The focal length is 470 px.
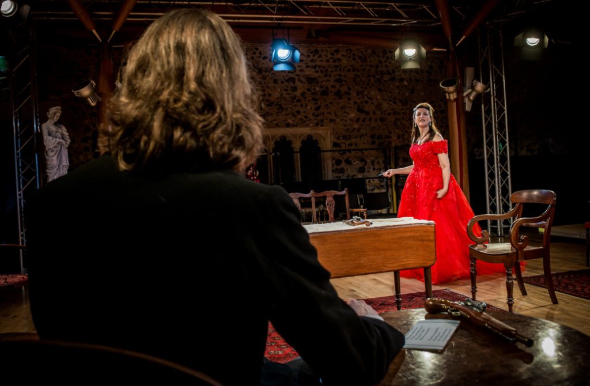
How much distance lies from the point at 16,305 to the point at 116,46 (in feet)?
16.7

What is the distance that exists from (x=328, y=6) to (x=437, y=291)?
227 inches

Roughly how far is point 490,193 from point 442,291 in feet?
18.6

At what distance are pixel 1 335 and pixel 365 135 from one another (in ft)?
30.2

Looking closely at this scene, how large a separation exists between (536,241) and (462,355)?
6.79 m

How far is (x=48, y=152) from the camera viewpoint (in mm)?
7336

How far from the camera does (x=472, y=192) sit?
9.69 m

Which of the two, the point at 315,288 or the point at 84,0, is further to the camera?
the point at 84,0

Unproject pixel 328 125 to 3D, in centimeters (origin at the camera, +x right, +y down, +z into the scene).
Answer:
(74, -149, 1028)

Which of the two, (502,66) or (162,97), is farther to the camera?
(502,66)

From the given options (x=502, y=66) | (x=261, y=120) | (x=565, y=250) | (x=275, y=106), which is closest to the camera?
(x=261, y=120)

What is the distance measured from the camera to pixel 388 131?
10602mm

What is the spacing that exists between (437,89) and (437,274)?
7267mm

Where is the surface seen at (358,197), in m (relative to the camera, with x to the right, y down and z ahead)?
(1.32, 0.10, 9.66)

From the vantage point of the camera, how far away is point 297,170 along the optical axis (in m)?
10.3

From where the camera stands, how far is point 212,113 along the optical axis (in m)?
0.83

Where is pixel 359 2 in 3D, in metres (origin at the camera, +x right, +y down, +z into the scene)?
(1.03, -3.04, 7.45)

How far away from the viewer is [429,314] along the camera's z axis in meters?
1.46

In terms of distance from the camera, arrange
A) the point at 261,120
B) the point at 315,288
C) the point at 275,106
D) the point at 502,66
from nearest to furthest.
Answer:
1. the point at 315,288
2. the point at 261,120
3. the point at 502,66
4. the point at 275,106

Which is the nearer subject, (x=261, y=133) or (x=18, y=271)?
(x=261, y=133)

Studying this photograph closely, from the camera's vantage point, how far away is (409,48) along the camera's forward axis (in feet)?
24.1

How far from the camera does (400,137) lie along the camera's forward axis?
35.1ft

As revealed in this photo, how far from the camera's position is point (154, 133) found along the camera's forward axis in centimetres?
80
